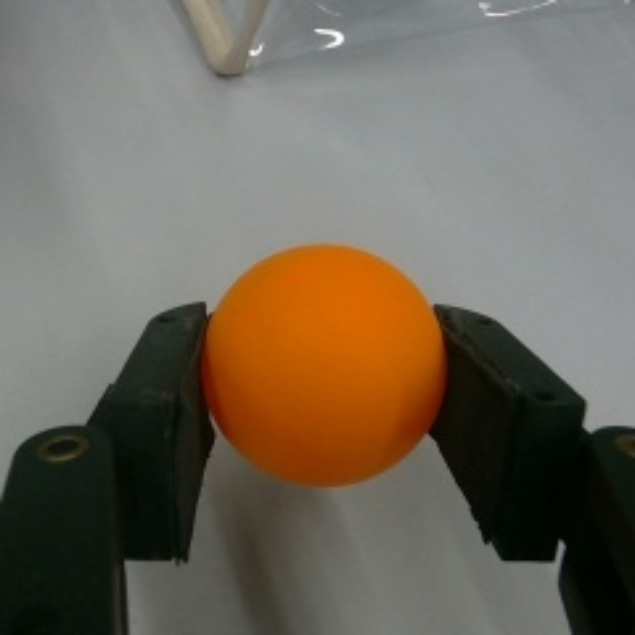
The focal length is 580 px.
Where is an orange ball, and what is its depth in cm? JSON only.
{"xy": [324, 363], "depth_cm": 7.1}
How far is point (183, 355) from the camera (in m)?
0.081
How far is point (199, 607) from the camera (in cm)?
11.9
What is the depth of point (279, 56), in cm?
19.6
